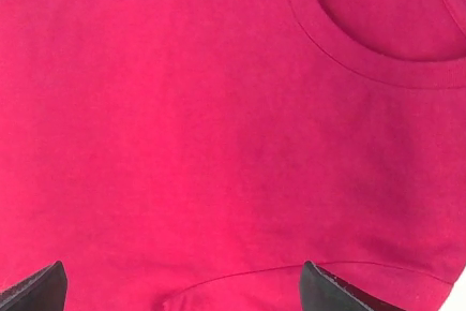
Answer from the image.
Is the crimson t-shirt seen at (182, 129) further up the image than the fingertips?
Yes

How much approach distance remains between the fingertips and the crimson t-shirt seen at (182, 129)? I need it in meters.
Approximately 0.178 meters

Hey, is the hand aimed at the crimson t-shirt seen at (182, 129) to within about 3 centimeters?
No

